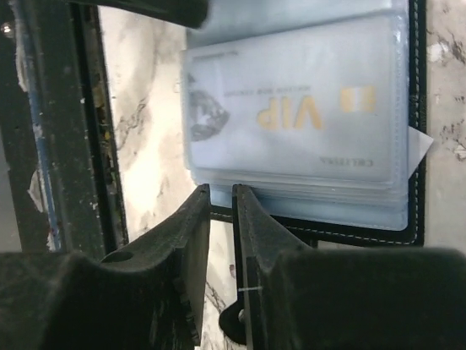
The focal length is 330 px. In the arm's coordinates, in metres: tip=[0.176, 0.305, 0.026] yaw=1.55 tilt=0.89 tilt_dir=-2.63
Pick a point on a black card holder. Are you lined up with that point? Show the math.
Black card holder: at (310, 231)
Where the gripper would land, going straight down: (228, 191)
Error right in the image ≈ 0.037 m
Error up in the image ≈ -0.014 m
Image right, in the arm's axes = (cos(yaw), sin(yaw)) = (cos(1.55), sin(1.55)) = (0.021, 1.000)
Image up, in the arm's axes = (-sin(yaw), cos(yaw)) = (-1.000, 0.021)
Move = error right × image right + error up × image up = 0.037 × (0.021, 1.000) + (-0.014) × (-1.000, 0.021) = (0.015, 0.037) m
Goal = tip + move = (0.176, 0.305) + (0.015, 0.037) = (0.191, 0.342) m
Length of the move = √(0.015² + 0.037²) = 0.040 m
Lined up (within 0.02 m)? 0.040 ≥ 0.02, so no
